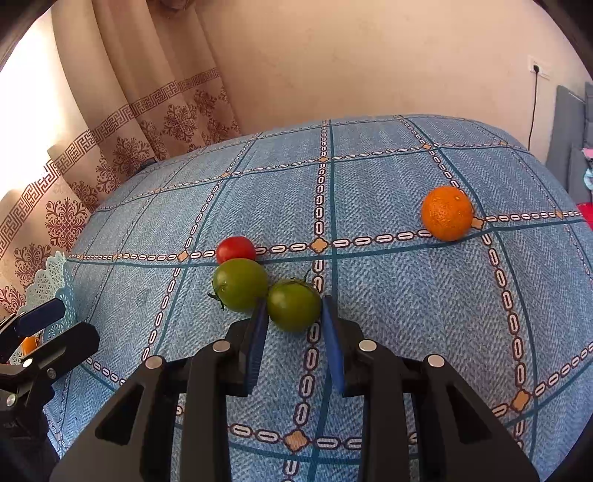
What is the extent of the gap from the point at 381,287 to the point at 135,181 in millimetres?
513

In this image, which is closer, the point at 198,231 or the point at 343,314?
the point at 343,314

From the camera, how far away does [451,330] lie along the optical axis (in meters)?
0.098

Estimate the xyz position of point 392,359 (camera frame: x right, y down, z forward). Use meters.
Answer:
(0.035, 0.040, 0.068)

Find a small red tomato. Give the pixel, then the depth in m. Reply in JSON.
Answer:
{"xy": [236, 249], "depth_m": 0.156}

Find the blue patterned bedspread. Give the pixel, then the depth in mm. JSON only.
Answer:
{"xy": [389, 297], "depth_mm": 126}

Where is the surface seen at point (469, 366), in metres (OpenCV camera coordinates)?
(0.093, 0.064, 0.081)

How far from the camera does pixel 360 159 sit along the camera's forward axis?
0.230 m

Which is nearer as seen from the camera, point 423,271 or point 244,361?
point 244,361

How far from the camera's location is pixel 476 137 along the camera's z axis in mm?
210

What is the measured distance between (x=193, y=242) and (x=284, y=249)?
0.312ft

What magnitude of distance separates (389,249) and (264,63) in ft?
3.151

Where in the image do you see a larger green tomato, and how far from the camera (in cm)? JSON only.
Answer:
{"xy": [240, 284], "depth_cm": 12.8}

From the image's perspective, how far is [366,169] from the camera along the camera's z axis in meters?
0.212

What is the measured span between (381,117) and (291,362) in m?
0.371

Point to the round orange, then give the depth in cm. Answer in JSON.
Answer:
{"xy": [447, 212], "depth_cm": 12.0}

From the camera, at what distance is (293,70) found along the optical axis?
73.1cm

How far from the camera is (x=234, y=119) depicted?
0.905 meters

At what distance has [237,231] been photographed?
0.642 ft

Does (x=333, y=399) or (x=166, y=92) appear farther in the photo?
(x=166, y=92)

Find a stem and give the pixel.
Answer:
(305, 276)

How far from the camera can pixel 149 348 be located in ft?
0.451
